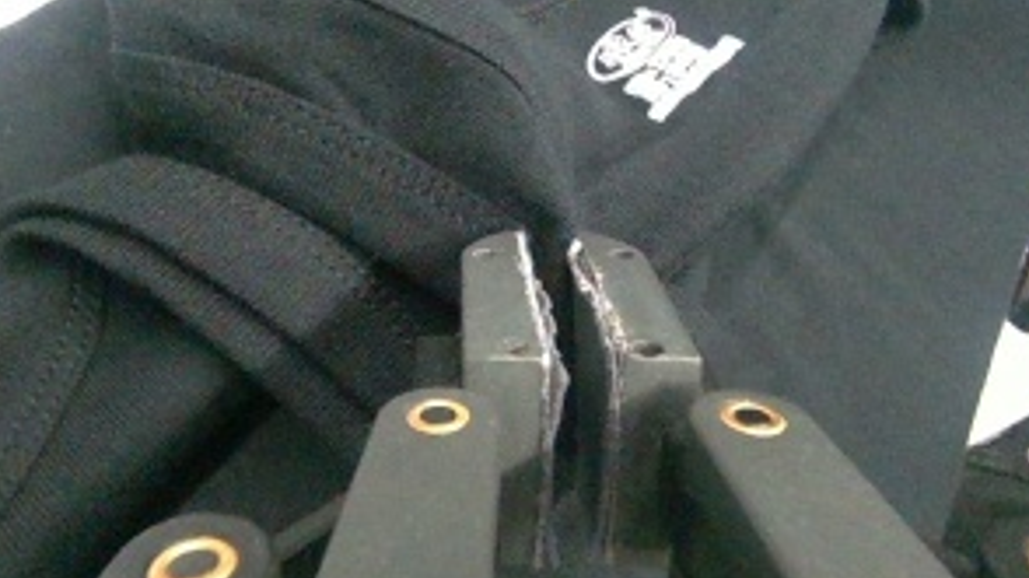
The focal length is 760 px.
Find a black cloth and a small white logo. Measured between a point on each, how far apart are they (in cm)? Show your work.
Black cloth: at (197, 169), depth ≈ 11.0 cm
Small white logo: at (642, 50), depth ≈ 17.1 cm
Gap in the image plane ≈ 8.4 cm
Depth gap = 17.1 - 11.0 = 6.1 cm
Straight-line distance = √(gap in the image plane² + depth gap²) = √(8.4² + 6.1²) = 10.4 cm
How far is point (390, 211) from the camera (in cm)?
10.9
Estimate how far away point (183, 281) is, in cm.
10.0
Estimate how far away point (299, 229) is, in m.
0.108
